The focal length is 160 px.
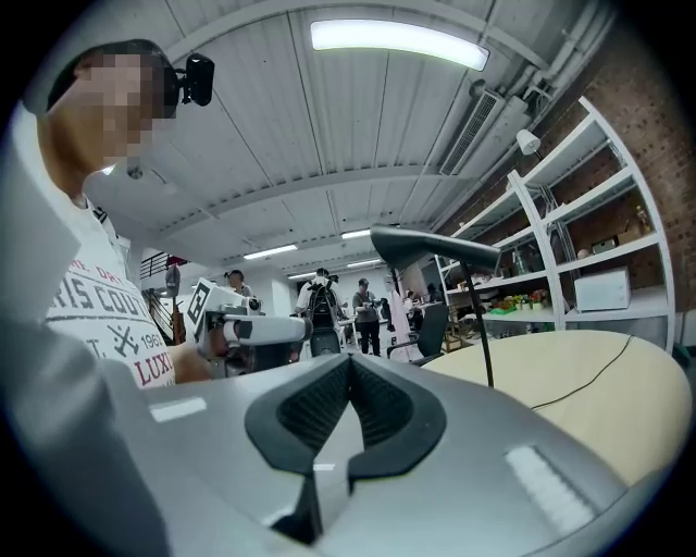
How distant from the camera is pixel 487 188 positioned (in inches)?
75.82

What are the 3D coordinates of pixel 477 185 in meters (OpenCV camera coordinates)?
(2.026, -1.415, 2.037)

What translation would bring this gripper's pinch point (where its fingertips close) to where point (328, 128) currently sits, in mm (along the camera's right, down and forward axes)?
(-217, -1587, 1286)

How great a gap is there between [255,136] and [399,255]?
6.520 feet

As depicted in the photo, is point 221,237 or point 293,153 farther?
point 221,237

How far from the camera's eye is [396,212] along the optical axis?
11.251ft

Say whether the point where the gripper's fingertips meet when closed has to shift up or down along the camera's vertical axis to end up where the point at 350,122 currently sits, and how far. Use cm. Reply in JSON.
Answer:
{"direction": "up", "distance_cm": 162.8}

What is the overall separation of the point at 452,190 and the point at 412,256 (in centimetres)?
345.5

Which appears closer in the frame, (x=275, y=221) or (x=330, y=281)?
(x=330, y=281)

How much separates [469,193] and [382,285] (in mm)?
3240

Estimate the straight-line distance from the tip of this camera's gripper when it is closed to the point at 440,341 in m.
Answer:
1.238

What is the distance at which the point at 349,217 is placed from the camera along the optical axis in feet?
10.920

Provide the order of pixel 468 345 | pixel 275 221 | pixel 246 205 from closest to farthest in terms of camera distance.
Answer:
pixel 246 205 < pixel 468 345 < pixel 275 221

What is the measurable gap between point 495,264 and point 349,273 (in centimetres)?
466.3

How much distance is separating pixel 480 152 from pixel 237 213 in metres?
3.665

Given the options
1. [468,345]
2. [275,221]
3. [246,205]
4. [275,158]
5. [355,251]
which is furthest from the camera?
[355,251]

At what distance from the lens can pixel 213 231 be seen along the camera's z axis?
264.1 centimetres

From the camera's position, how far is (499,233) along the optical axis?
191.4cm

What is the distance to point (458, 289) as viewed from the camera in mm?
2453

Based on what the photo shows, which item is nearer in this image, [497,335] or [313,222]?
[497,335]

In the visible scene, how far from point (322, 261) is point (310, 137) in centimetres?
376.1

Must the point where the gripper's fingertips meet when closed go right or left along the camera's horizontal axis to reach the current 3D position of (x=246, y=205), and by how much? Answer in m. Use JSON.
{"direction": "left", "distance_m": 1.453}

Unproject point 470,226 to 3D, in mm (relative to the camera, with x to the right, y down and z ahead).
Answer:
(1649, -656, 1925)

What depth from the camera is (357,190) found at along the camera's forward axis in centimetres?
253.3

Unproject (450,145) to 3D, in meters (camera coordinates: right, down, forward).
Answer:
(1.332, -1.716, 1.646)

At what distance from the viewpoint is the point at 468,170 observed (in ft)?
5.775

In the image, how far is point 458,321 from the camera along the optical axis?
2.506 meters
